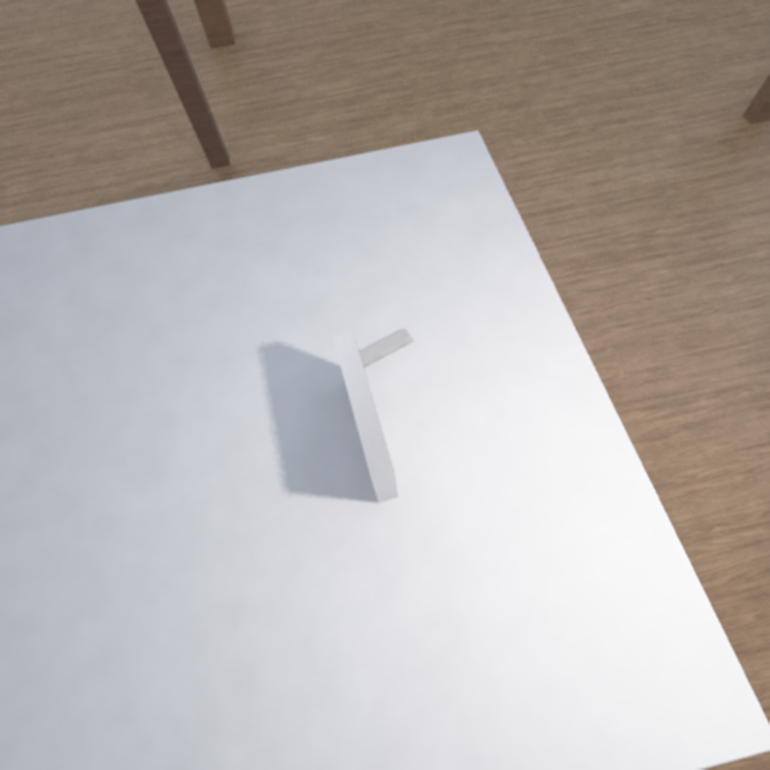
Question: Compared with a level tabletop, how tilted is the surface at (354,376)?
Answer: 0 degrees

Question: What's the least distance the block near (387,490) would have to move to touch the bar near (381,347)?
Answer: 0.7 cm

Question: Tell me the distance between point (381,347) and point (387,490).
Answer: 24.8 cm

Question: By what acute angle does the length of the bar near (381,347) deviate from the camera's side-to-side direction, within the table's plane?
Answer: 30 degrees

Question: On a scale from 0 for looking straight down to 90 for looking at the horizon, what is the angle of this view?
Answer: 27 degrees

